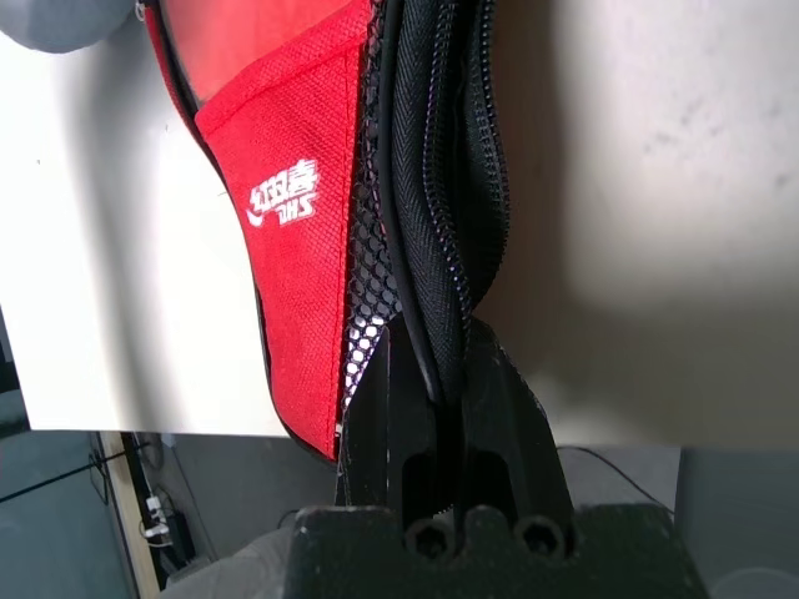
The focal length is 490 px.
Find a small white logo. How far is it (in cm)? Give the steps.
Pixel: (287, 194)
Edges: (277, 175), (292, 220)
Size in the image = √((292 - 277)² + (220 - 175)²) = 47 px
Actual size ≈ 1.3 cm
Depth = focal length · actual size / size in the image = 490 · 1.3 / 47 = 13.6 cm
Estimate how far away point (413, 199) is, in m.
0.091
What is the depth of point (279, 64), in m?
0.124
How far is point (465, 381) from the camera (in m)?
0.094
